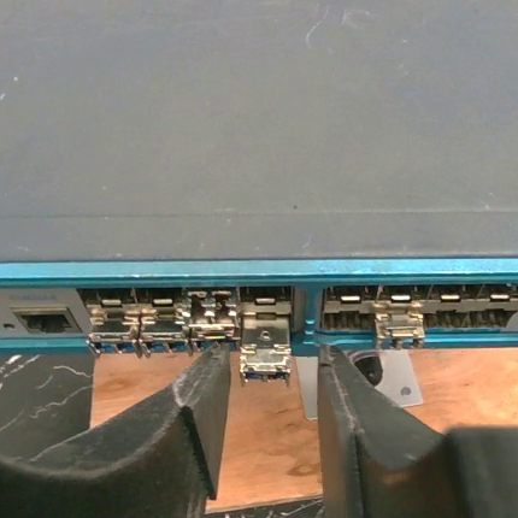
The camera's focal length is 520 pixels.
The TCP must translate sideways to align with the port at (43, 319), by 6.6 cm left.
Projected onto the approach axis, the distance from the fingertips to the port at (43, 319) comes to 1.0 cm.
